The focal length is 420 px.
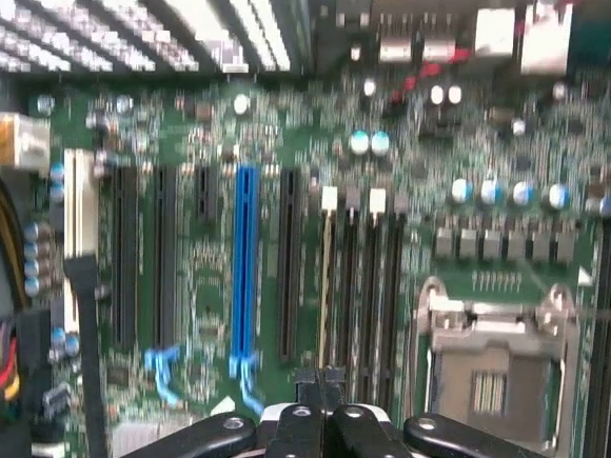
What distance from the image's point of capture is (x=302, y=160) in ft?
0.645

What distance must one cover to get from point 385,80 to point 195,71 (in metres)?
0.087

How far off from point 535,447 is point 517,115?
0.501 ft

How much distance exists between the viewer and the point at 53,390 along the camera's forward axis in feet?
0.681

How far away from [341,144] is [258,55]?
0.054 meters

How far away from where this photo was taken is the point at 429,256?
19.4 cm

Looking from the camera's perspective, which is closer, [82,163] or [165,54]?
[165,54]

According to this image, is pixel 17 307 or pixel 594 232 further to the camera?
pixel 17 307

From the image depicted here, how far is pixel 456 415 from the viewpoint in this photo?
0.193 m

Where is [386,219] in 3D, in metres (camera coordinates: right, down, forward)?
(0.037, -0.004, 0.192)

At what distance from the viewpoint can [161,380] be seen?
19.2 centimetres

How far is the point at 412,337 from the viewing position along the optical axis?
0.193 m

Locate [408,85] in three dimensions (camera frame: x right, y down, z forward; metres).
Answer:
(0.041, -0.057, 0.167)

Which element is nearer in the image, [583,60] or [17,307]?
[583,60]

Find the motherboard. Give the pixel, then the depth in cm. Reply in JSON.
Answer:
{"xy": [210, 296], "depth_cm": 20.3}

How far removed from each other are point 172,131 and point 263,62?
58 millimetres

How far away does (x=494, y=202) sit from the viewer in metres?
0.190

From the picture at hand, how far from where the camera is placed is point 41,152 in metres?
0.199

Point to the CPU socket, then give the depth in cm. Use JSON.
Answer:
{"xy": [493, 376], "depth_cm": 19.1}
